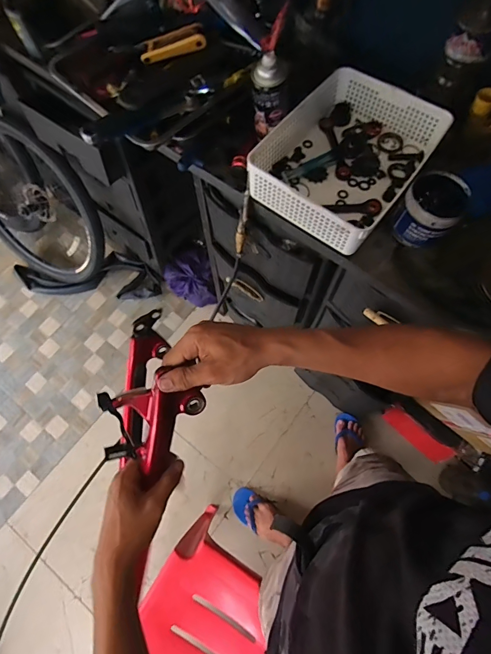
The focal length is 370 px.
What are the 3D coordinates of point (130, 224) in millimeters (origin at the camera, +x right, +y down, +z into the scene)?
(-422, -377, 1364)

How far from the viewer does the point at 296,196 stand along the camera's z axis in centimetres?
61.5

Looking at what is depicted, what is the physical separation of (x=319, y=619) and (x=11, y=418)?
149.2 centimetres

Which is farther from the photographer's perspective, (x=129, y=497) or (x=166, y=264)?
(x=166, y=264)

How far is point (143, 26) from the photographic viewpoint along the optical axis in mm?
725

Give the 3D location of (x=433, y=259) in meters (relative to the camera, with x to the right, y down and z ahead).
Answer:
(0.323, -0.116, 0.641)

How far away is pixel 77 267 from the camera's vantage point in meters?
1.529

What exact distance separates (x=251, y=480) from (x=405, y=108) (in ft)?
3.976

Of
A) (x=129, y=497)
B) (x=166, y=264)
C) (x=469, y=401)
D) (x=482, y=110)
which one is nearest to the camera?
(x=469, y=401)

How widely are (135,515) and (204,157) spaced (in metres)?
0.655

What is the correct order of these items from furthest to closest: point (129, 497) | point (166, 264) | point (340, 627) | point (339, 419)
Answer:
point (166, 264) > point (339, 419) > point (129, 497) > point (340, 627)

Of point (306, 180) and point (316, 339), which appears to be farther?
point (306, 180)

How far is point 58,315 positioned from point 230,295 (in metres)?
0.793

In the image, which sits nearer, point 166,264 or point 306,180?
point 306,180

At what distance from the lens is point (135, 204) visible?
1.199 metres

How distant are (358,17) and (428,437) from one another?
118.1 centimetres

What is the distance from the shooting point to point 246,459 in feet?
4.564

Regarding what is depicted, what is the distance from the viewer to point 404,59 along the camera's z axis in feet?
2.285

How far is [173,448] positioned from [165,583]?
0.501 meters

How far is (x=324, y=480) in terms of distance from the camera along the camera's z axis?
4.417ft

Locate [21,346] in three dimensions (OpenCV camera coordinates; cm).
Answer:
(-94.4, 8.2, 156.8)

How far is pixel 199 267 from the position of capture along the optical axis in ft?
5.027

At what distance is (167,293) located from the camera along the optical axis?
160.3 centimetres
